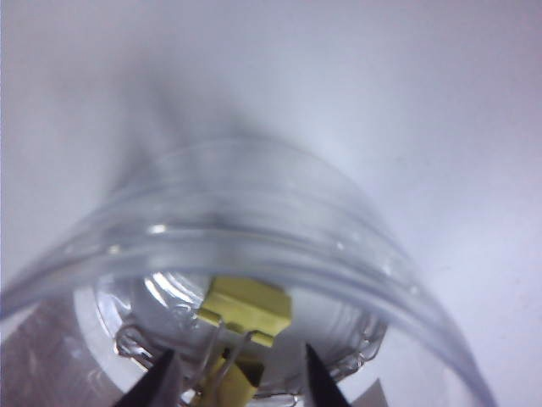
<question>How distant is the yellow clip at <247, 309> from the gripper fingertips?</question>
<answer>18 mm</answer>
